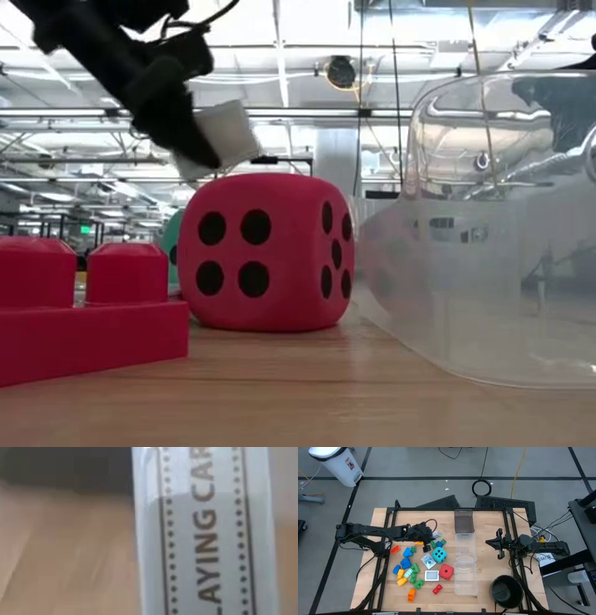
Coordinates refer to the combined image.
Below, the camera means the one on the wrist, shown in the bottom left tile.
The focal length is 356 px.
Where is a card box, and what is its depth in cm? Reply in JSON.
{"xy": [204, 556], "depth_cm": 5.3}
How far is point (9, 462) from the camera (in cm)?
35.0
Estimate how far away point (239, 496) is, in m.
0.05
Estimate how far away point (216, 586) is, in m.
0.05
